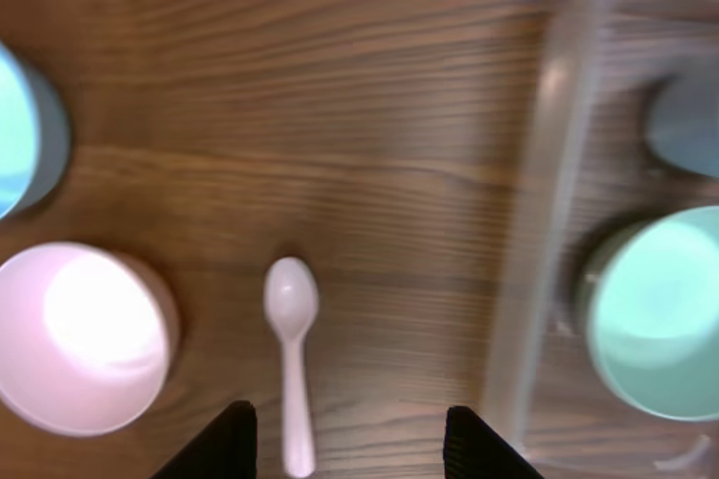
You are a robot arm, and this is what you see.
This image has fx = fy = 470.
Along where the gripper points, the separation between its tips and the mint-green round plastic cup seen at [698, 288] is 7.1 in.
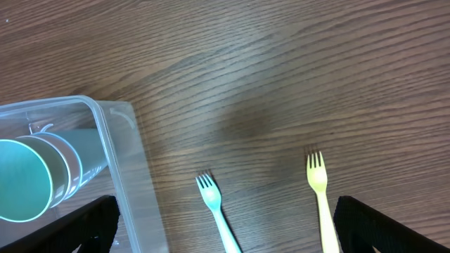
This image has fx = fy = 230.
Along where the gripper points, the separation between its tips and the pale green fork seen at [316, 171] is 7.0 in.
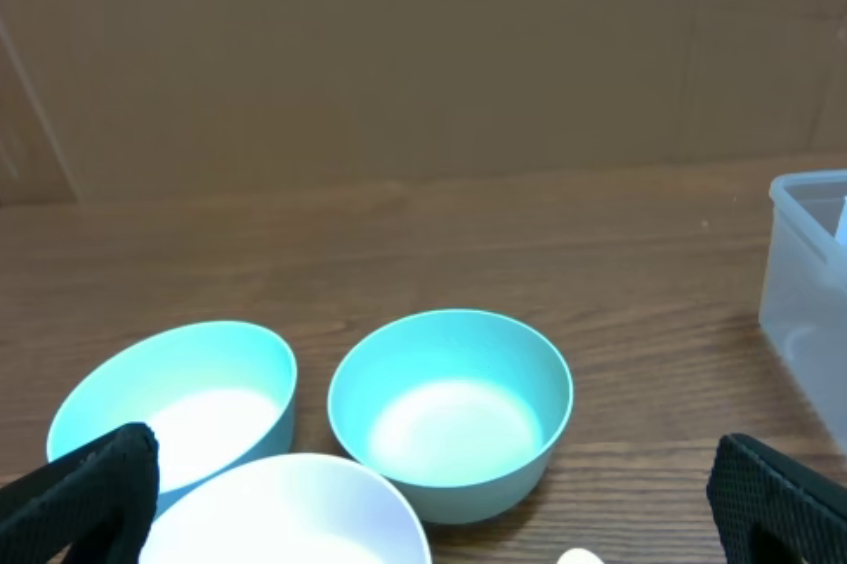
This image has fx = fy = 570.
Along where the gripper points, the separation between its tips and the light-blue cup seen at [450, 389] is 7.6 in.
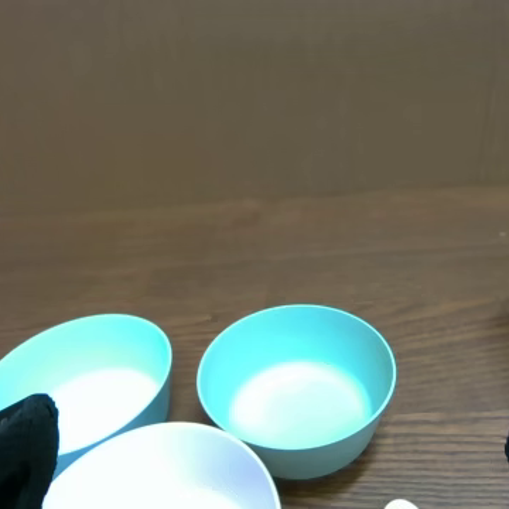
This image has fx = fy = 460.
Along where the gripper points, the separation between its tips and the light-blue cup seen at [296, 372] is 7.5 in.
